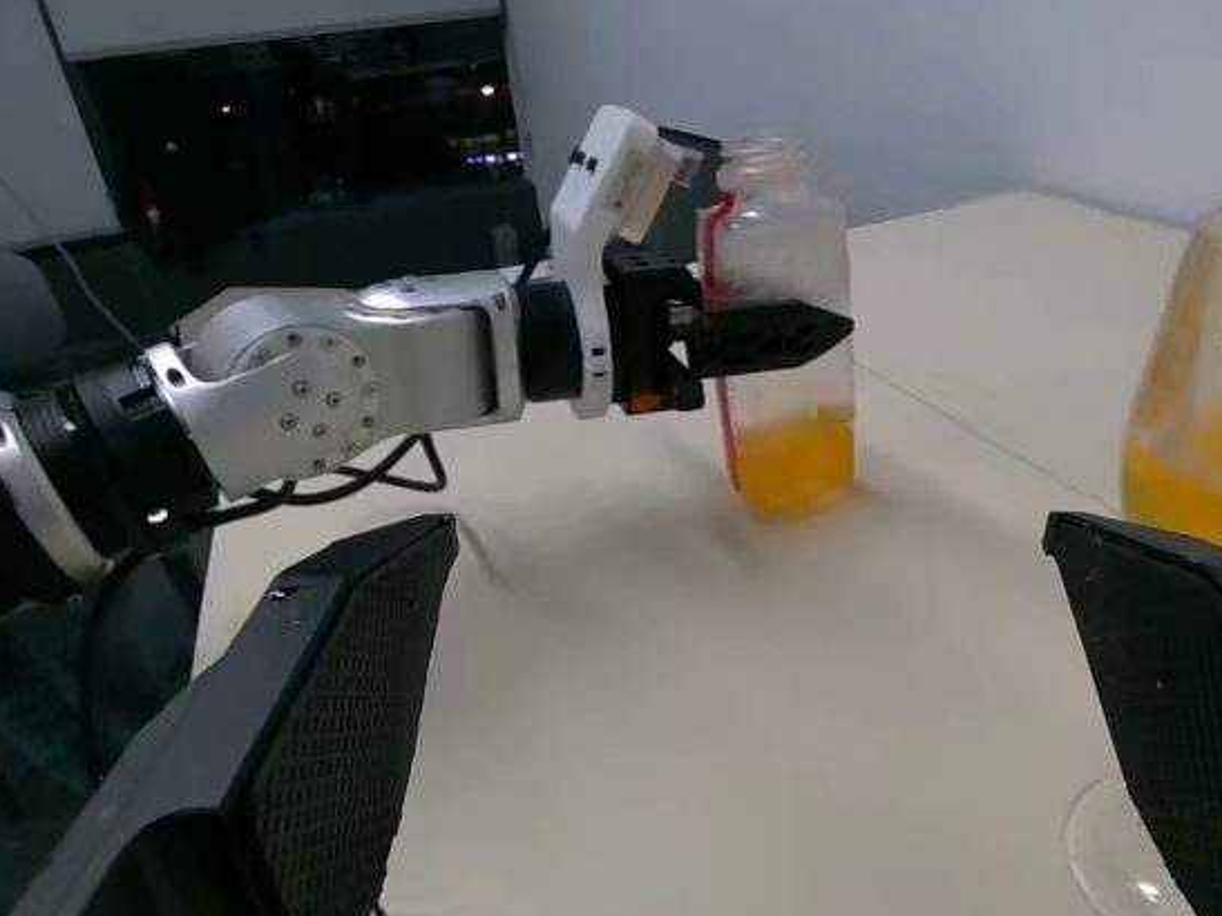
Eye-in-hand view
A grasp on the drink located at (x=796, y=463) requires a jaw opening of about 55mm.
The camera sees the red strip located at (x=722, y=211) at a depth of 343mm.
